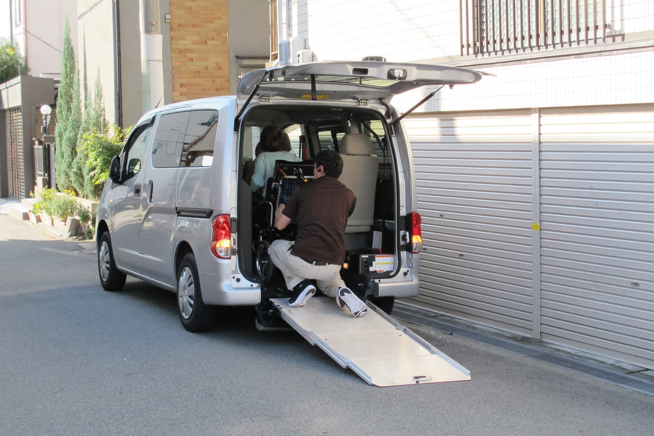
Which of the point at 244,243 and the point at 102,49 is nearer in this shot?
the point at 244,243

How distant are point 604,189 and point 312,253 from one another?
2.58m

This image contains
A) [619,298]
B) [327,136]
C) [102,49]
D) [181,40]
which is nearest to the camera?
[619,298]

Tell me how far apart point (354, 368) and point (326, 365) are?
53cm

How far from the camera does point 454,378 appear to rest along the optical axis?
216 inches

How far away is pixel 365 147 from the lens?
7121 mm

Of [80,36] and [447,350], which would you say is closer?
[447,350]

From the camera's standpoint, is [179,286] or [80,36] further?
[80,36]

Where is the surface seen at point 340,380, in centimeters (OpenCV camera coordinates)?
(10, 120, 550)

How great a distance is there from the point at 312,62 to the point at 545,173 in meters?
2.64

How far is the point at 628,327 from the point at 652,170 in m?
1.33

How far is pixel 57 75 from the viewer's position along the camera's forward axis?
96.7 feet

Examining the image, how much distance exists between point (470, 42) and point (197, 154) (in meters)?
3.38

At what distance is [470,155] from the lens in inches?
307

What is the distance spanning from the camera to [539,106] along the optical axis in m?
6.98

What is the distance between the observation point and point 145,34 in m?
10.8

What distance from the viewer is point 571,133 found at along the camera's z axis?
6.74 meters

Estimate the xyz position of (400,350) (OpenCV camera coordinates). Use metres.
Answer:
(0.57, 1.03, 5.81)

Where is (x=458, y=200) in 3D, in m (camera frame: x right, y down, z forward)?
(1.41, -0.19, 8.02)

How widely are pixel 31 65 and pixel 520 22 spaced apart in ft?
94.2

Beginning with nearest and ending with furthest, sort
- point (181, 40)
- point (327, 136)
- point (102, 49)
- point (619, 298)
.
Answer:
point (619, 298) < point (327, 136) < point (181, 40) < point (102, 49)

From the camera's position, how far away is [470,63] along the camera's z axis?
7.80 metres

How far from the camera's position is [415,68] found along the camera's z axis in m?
6.03
